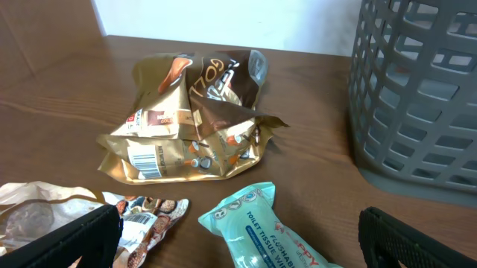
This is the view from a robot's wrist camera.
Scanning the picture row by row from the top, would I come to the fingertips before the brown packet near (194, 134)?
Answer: No.
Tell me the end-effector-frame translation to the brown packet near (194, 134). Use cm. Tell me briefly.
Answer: Shift 4.8 cm left, 4.3 cm down and 16.5 cm forward.
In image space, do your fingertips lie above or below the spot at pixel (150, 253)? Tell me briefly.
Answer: The fingertips appear above the spot at pixel (150, 253) in the camera image.
